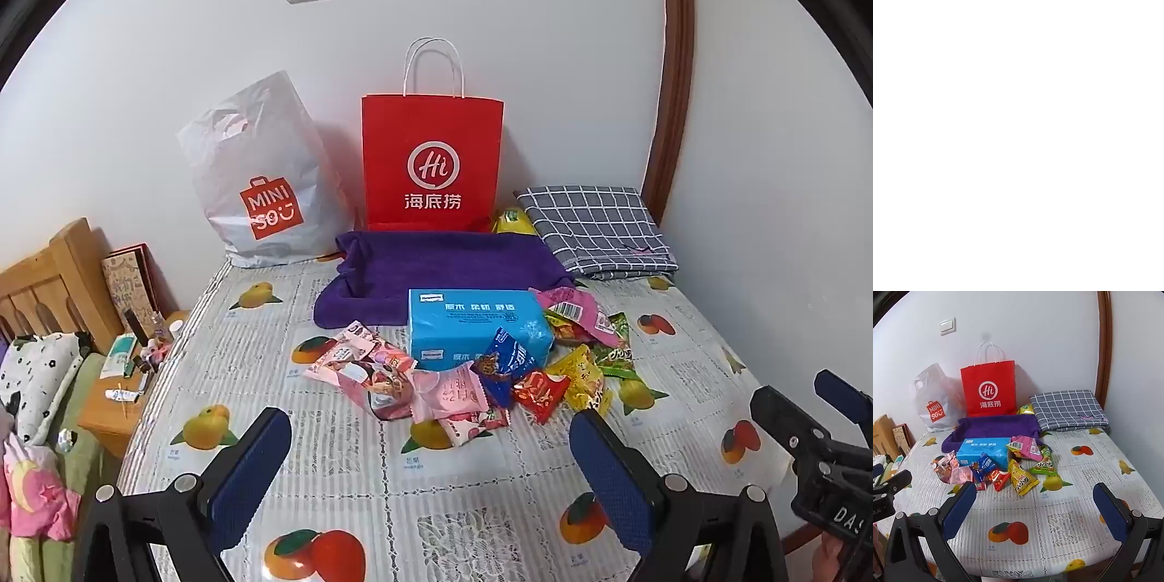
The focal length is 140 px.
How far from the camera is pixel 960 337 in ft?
1.654

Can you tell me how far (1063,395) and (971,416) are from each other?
1.499 ft

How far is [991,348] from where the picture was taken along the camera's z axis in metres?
0.557

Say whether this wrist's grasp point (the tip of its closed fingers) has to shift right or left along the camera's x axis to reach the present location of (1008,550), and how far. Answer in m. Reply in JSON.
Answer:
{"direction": "left", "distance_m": 0.042}

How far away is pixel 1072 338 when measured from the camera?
0.527 metres

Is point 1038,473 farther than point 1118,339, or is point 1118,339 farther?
point 1118,339

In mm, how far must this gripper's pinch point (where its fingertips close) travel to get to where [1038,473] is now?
238

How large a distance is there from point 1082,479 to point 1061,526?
148 millimetres

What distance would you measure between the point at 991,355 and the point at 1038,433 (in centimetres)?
44.2

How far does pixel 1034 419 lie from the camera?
22.13 inches

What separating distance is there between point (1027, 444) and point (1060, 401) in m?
0.371

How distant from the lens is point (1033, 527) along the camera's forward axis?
23.8 cm

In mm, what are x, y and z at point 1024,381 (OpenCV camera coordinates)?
(24, -278, 657)

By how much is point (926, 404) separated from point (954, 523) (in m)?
0.646

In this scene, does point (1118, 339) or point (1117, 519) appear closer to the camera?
point (1117, 519)

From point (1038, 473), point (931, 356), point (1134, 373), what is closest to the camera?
point (1038, 473)

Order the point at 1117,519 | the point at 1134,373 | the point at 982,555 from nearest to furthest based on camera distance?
the point at 1117,519, the point at 982,555, the point at 1134,373

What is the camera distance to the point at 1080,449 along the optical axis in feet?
1.422

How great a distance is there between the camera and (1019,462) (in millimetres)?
409

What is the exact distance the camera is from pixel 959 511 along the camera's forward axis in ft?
0.245

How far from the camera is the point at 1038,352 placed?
1.891 feet

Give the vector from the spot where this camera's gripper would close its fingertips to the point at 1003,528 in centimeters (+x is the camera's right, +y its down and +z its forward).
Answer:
(-5.3, 14.6, 11.3)

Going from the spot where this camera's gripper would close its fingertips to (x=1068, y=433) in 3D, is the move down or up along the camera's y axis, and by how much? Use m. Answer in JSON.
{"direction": "up", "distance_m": 0.058}

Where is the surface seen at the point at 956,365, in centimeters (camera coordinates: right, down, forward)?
(-32.1, -35.8, 58.8)

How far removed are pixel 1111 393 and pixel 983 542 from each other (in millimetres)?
805

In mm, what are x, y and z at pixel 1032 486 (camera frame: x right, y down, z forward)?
(32, 121, 323)

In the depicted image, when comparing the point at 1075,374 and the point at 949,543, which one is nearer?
the point at 949,543
